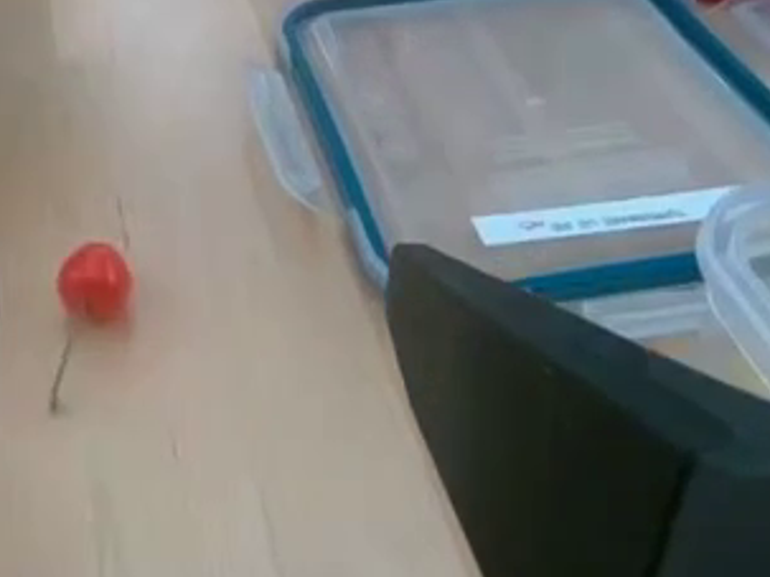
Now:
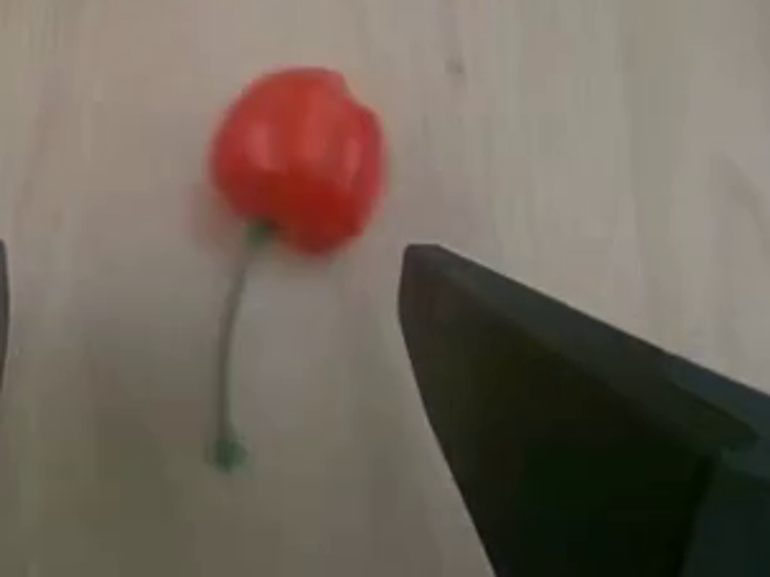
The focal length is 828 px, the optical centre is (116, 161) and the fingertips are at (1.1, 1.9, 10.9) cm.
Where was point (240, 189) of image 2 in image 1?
[72, 293]
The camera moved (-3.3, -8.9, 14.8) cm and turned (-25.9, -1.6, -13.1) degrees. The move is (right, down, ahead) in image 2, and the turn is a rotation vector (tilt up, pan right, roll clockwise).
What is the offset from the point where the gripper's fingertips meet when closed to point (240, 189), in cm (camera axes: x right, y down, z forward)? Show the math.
In image 1: (72, 293)
Lens distortion: small
Corrected for the turn = (72, 293) rotated by (25.9, 1.6, 13.1) degrees = (109, -98)
Disparity in y = -98 - 189 = -287 px
Pixels from centre = -98 - 161 = -259 px
Depth = (focal length * move down - pixels from centre * move ahead) / disparity = (828 * (-8.9) - (-259) * 14.8) / (-287) = (-7369.2 - (-3833.2)) / (-287) = -3536 / (-287) = 12.3 cm
Right of the camera = (x - centre x) * depth / focal length = (240 - 116) * 12.3 / 828 = 1.8 cm
Down from the camera = (y - centre y) * depth / focal length = (189 - 161) * 12.3 / 828 = 0.4 cm
From the fingertips = (right, down, depth) - fingertips = (1.8, 0.4, 12.3) - (1.1, 1.9, 10.9) = (0.7, -1.5, 1.4) cm
Between the fingers? no
